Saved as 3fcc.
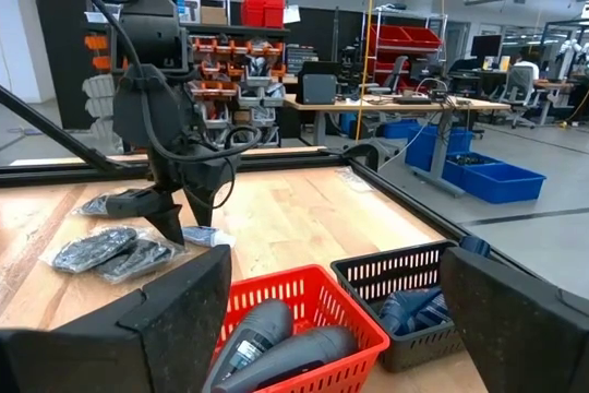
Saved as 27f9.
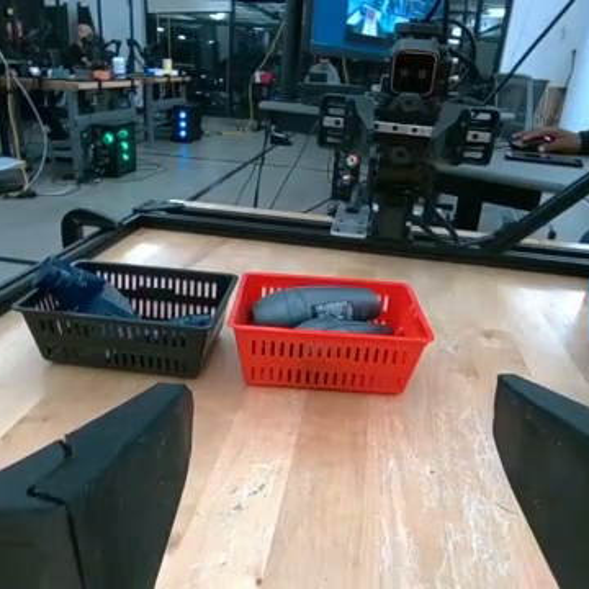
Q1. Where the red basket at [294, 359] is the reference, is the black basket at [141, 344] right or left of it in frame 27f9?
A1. left

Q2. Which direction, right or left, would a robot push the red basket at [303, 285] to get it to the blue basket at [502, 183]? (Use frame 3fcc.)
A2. right

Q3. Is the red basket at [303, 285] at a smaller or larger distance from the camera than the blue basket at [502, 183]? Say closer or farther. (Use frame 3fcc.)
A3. closer

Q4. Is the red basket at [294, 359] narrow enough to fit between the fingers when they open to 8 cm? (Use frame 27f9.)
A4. No.

